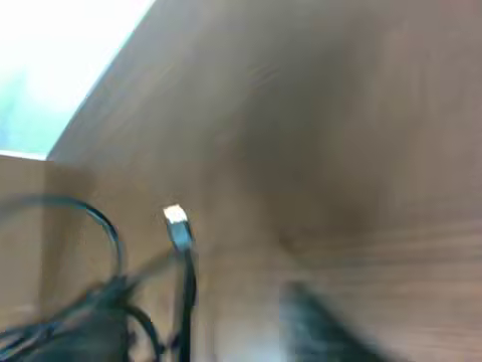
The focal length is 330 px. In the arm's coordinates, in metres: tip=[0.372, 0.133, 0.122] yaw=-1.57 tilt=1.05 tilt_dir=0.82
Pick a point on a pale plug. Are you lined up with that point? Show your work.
Pale plug: pixel (177, 226)
Going straight down, the gripper lands at: (406, 276)
Gap right in the picture ≈ -0.231 m
Gap up in the picture ≈ 0.036 m
Picture right, in the arm's axes = (cos(yaw), sin(yaw)) = (cos(-1.57), sin(-1.57)) = (0.001, -1.000)
Picture up, in the arm's axes = (-sin(yaw), cos(yaw)) = (1.000, 0.001)
Move = gap right · picture right + gap up · picture up = -0.231 · (0.001, -1.000) + 0.036 · (1.000, 0.001) = (0.036, 0.231) m
Goal = tip + move = (0.372, 0.133) + (0.036, 0.231) = (0.408, 0.364) m
Distance to move = √(0.036² + 0.231²) = 0.234 m
Lined up (within 0.02 m)? 0.234 ≥ 0.02, so no
